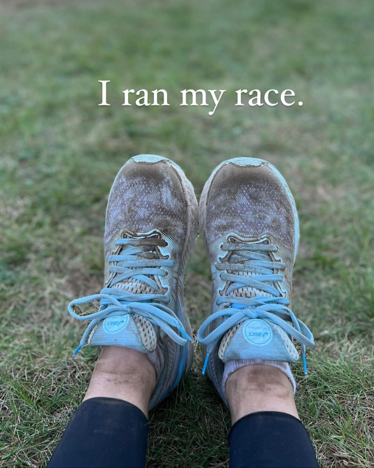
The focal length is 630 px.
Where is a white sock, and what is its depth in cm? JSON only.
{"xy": [249, 362], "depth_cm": 58.2}
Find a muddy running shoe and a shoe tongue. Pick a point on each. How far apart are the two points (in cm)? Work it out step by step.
Muddy running shoe: pixel (147, 268), depth ≈ 65.7 cm
Shoe tongue: pixel (128, 323), depth ≈ 59.1 cm
Gap across the image ≈ 4.9 cm
Depth gap = 65.7 - 59.1 = 6.6 cm
Distance = √(gap across the image² + depth gap²) = √(4.9² + 6.6²) = 8.2 cm
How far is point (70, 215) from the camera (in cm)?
85.7
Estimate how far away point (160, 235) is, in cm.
69.4
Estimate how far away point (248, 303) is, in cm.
61.6
